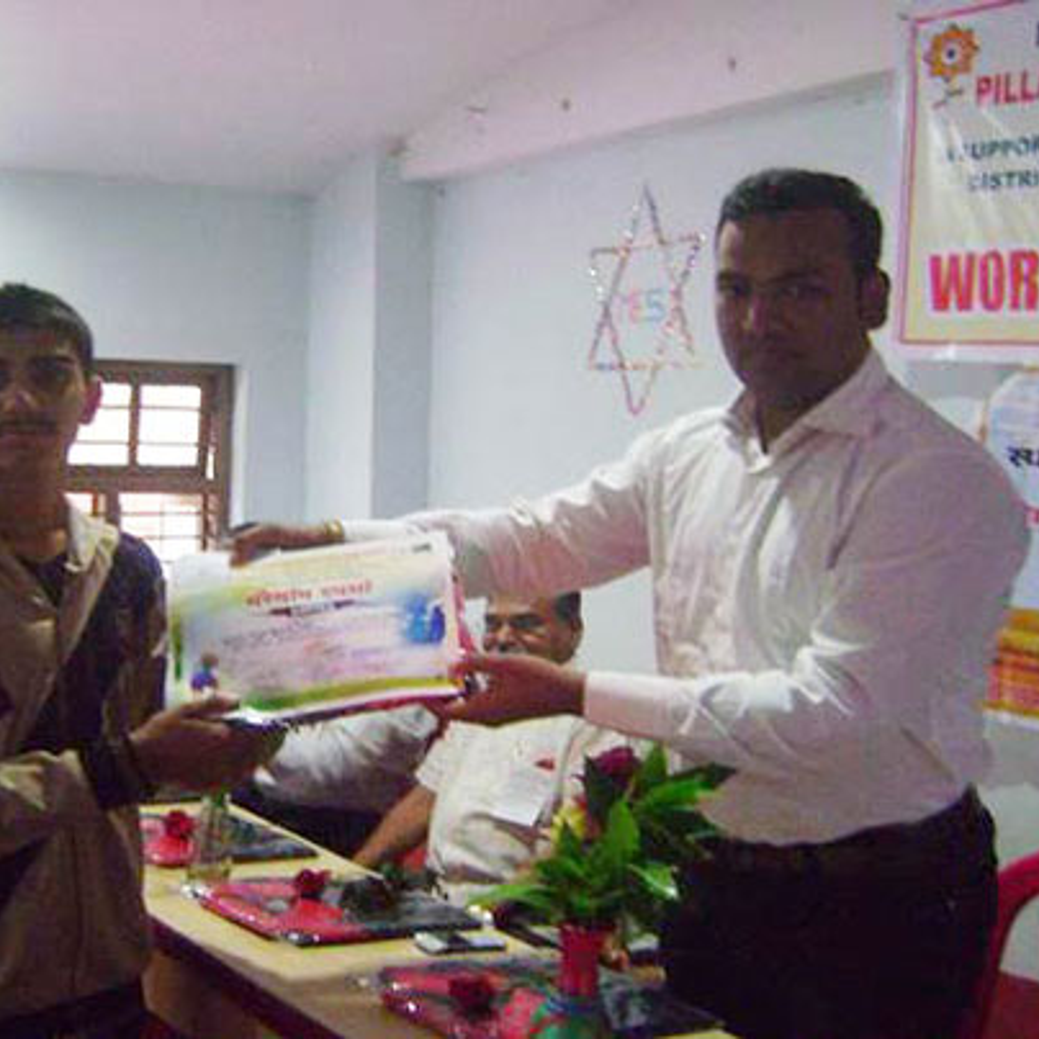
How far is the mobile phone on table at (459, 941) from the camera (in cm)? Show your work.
Opposite edges: (415, 945), (505, 941)
Physical span ≈ 13.4 cm
Span in the image = √((505 − 415)² + (945 − 941)²) = 90 px
Focal length ≈ 1520 px
Distance from the camera = focal length × physical span ÷ span in the image = 1520 × 13.4 ÷ 90 = 226.3 cm
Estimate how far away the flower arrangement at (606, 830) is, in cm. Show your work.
Opposite edges: (481, 903), (727, 772)
Physical span ≈ 32.5 cm
Span in the image = √((727 − 481)² + (903 − 772)²) = 279 px
Distance from the camera = focal length × physical span ÷ span in the image = 1520 × 32.5 ÷ 279 = 177.1 cm
